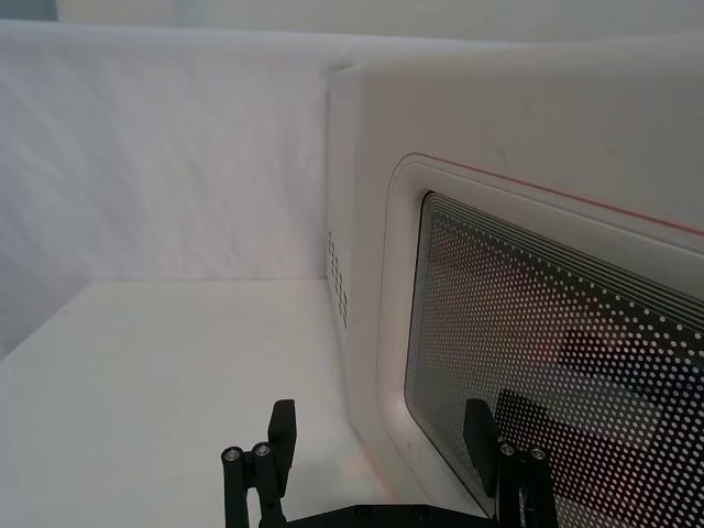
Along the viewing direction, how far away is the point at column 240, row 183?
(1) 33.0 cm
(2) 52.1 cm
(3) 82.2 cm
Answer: 2
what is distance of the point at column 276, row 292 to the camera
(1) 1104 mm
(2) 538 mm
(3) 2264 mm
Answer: 2
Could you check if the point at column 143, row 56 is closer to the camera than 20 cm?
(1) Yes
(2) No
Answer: 2
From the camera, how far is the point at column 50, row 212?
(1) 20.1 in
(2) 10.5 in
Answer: 1
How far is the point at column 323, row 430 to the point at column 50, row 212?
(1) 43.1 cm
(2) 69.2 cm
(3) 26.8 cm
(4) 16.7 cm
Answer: 1
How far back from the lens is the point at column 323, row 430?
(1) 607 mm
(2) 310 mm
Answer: 2
